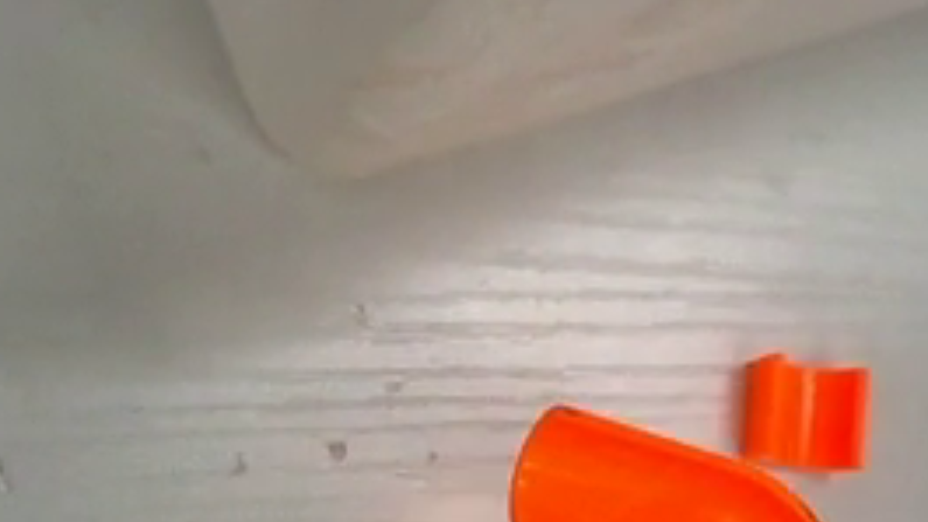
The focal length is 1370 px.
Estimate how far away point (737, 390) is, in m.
0.210
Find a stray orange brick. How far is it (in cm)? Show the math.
Position in the image: (800, 411)
Edges: (747, 408), (866, 419)
Size in the image = sqrt((866 - 747)^2 + (419 - 408)^2) = 120 px
Physical size ≈ 1.8 cm
Distance from the camera = focal length * physical size / size in the image = 1370 * 1.8 / 120 = 20.6 cm
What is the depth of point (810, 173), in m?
0.217
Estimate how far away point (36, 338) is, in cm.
17.8
